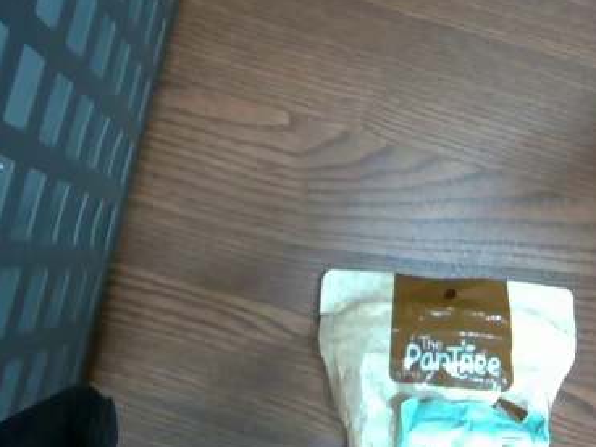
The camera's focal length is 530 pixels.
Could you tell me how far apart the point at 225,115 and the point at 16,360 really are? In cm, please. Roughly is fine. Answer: About 19 centimeters.
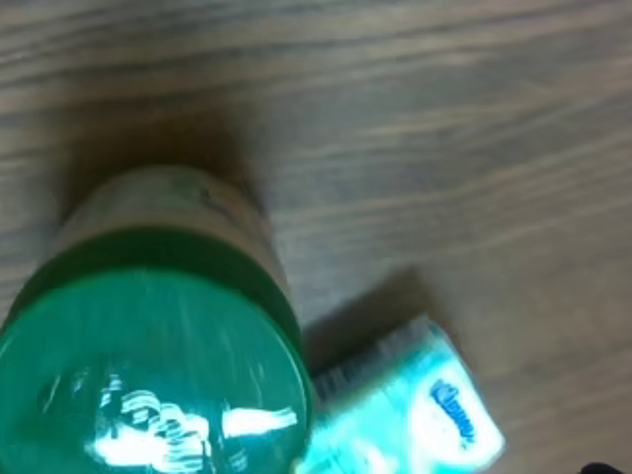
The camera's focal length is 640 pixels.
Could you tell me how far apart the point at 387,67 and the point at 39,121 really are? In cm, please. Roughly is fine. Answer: About 10 centimeters.
